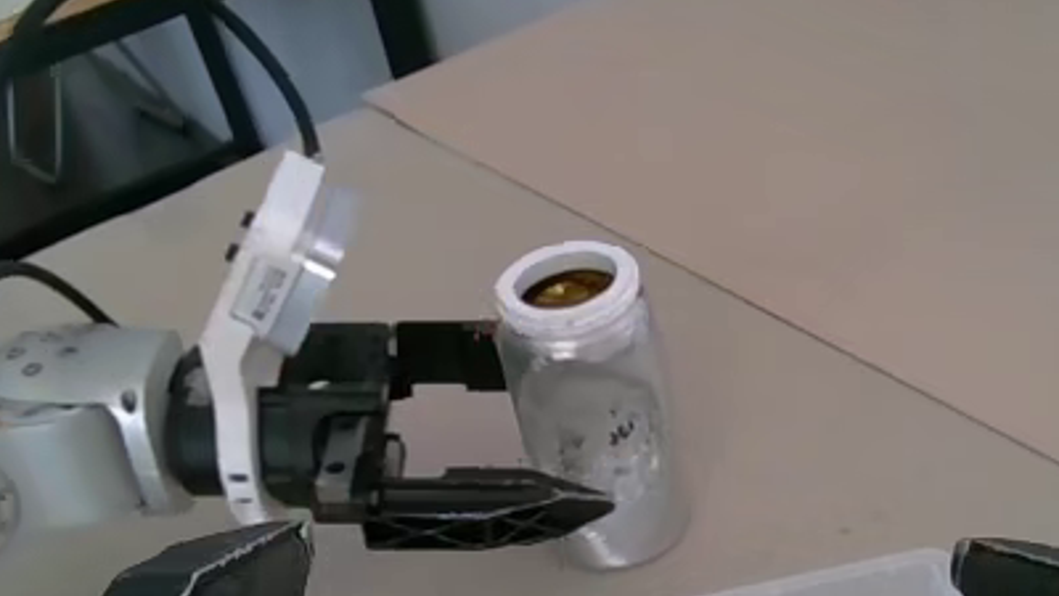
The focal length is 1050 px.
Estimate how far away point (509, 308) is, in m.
0.34
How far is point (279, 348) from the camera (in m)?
0.32
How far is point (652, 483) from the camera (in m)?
0.37
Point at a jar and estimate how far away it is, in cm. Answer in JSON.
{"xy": [578, 337], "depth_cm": 32.9}
